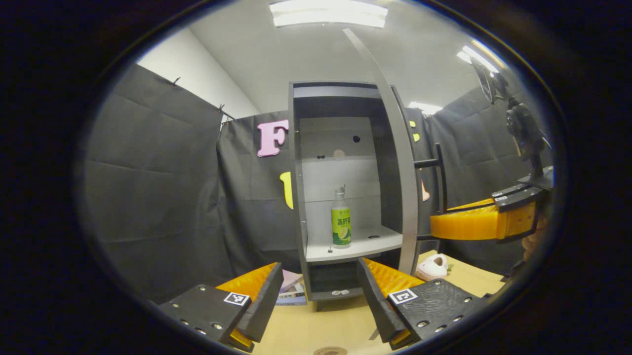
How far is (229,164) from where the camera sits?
1193 mm

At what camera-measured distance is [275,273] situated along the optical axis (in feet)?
0.363

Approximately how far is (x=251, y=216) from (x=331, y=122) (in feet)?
3.237

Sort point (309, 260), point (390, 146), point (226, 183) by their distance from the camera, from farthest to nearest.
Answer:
point (226, 183) → point (390, 146) → point (309, 260)

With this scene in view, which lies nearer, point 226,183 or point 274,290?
point 274,290

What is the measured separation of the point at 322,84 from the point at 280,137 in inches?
34.65

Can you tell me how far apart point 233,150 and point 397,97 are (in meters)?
1.307

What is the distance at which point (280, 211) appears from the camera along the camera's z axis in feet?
3.914

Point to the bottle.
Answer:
[341, 218]

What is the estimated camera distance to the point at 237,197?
1191 mm

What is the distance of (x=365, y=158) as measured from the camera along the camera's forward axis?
83.4 centimetres

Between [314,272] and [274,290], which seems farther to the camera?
[314,272]

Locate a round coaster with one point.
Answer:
(330, 350)

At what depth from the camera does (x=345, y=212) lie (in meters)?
0.537

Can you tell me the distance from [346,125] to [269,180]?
77.8cm

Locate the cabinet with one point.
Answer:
[296, 162]

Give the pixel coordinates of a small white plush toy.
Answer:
[432,267]

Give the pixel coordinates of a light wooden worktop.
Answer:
[340, 325]

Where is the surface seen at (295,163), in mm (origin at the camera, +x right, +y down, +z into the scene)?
(-61, -57, 470)

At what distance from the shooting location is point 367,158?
0.834 metres

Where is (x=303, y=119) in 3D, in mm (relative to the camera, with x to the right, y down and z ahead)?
(-68, -391, 836)

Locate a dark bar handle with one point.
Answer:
[444, 185]

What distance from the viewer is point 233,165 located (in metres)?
1.226
